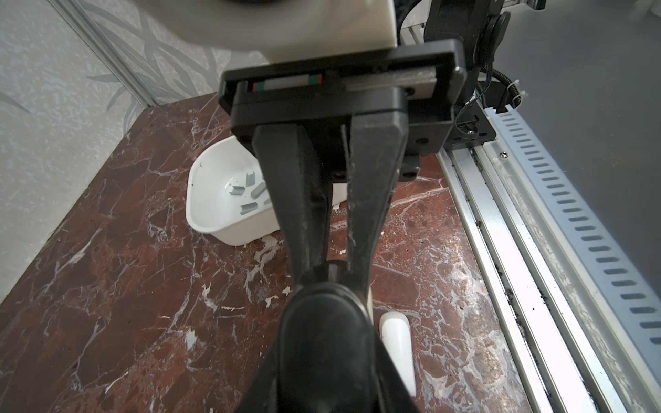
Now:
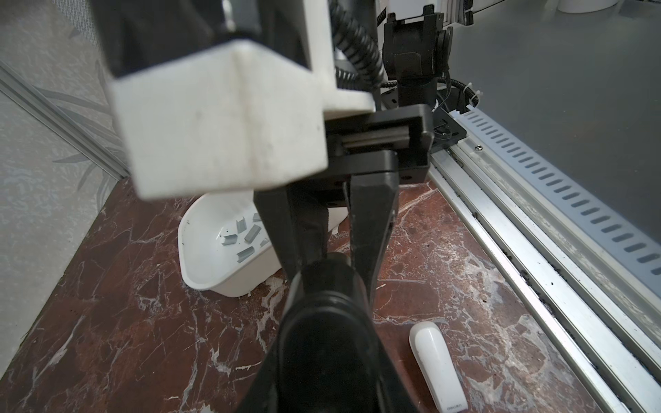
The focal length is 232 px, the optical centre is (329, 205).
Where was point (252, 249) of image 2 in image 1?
[256, 205]
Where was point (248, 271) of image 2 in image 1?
[248, 224]
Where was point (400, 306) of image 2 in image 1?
[380, 292]
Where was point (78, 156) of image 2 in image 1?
[110, 76]
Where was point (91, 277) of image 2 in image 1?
[110, 195]
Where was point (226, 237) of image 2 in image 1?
[235, 188]
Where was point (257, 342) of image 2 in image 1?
[244, 289]
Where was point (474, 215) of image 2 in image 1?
[477, 223]
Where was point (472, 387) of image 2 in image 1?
[426, 379]
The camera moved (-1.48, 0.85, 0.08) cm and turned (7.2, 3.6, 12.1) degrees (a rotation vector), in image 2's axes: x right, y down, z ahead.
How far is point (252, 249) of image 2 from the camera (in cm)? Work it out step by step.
In image 1: (256, 205)
Lens distortion: small
Without the rotation = (256, 205) rotated by (-7.2, -3.6, -12.1) degrees = (244, 252)
Parallax in x = 244 - 252 = -8 px, too small to triangulate
Depth ≈ 35.1 cm
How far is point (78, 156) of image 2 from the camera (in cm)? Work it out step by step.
In image 1: (110, 76)
Lens distortion: small, but non-square pixels can throw off triangulation
Depth ≈ 60.6 cm
